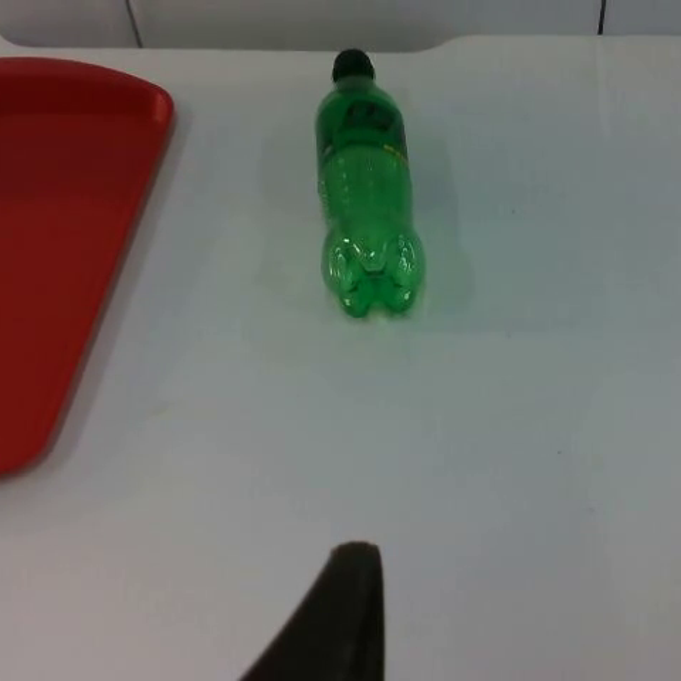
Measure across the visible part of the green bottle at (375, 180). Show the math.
Physical size ≈ 5.8 cm
Endpoints: (318, 185), (408, 178)
Size in pixels = √((408 − 318)² + (185 − 178)²) = 90 px
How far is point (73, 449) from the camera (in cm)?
47.2
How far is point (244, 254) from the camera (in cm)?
56.6
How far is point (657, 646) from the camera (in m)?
0.390
